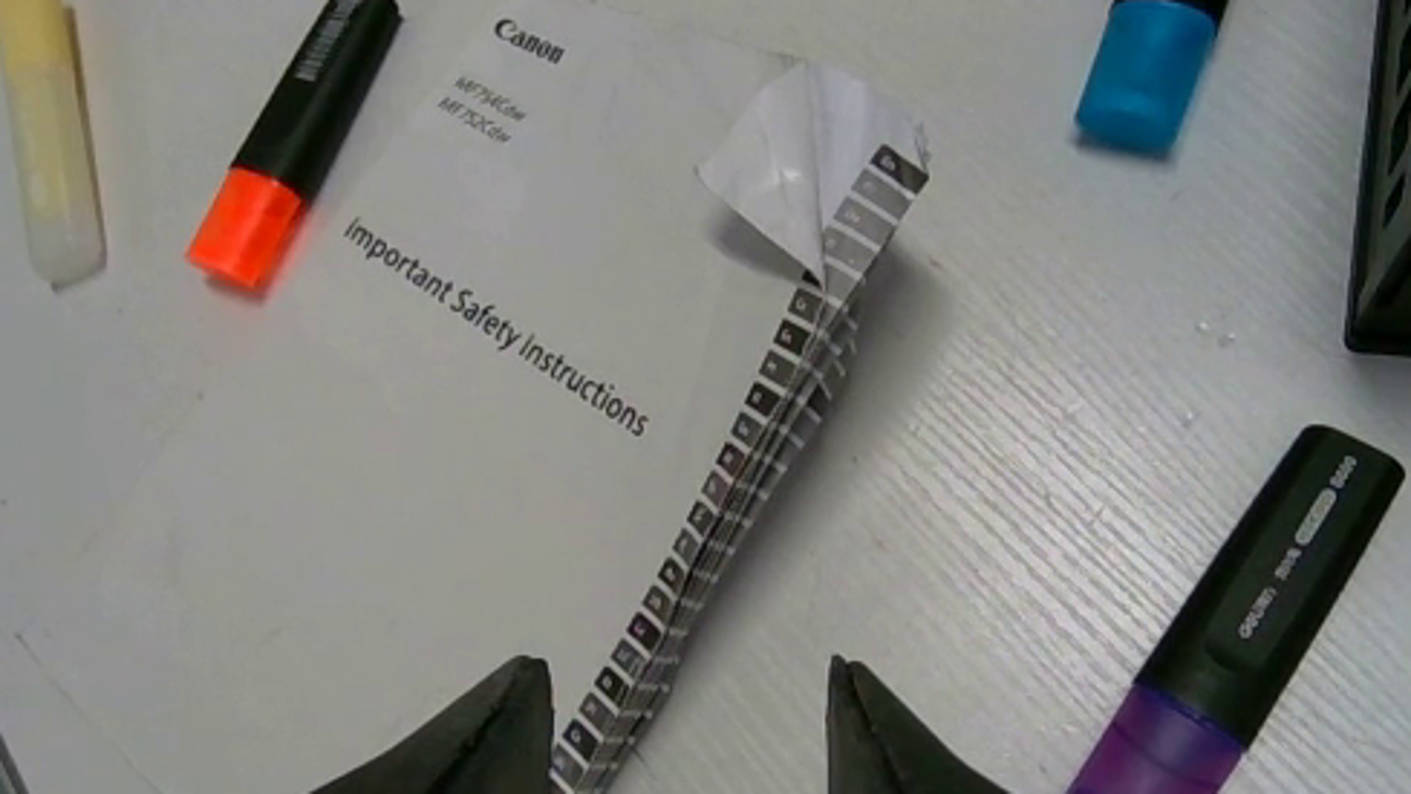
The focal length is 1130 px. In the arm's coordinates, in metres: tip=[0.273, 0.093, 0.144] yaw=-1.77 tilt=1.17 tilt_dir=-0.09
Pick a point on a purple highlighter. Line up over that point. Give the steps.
Purple highlighter: at (1216, 674)
Going straight down, the gripper lands at: (841, 775)
Error right in the image ≈ 0.086 m
Error up in the image ≈ 0.019 m
Image right, in the arm's axes = (cos(yaw), sin(yaw)) = (cos(-1.77), sin(-1.77)) = (-0.198, -0.980)
Image up, in the arm's axes = (-sin(yaw), cos(yaw)) = (0.980, -0.198)
Move = error right × image right + error up × image up = 0.086 × (-0.198, -0.980) + 0.019 × (0.980, -0.198) = (0.002, -0.088) m
New position = tip + move = (0.273, 0.093) + (0.002, -0.088) = (0.275, 0.005) m
Distance to move = √(0.002² + (-0.088)²) = 0.088 m
Lined up before moving (within 0.02 m)? 0.088 ≥ 0.02, so no
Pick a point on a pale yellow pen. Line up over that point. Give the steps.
Pale yellow pen: at (30, 12)
Going straight down, the gripper lands at: (841, 775)
Error right in the image ≈ -0.279 m
Error up in the image ≈ 0.263 m
Image right, in the arm's axes = (cos(yaw), sin(yaw)) = (cos(-1.77), sin(-1.77)) = (-0.198, -0.980)
Image up, in the arm's axes = (-sin(yaw), cos(yaw)) = (0.980, -0.198)
Move = error right × image right + error up × image up = -0.279 × (-0.198, -0.980) + 0.263 × (0.980, -0.198) = (0.313, 0.221) m
New position = tip + move = (0.273, 0.093) + (0.313, 0.221) = (0.586, 0.314) m
Distance to move = √(0.313² + 0.221²) = 0.383 m
Lined up before moving (within 0.02 m)? 0.383 ≥ 0.02, so no
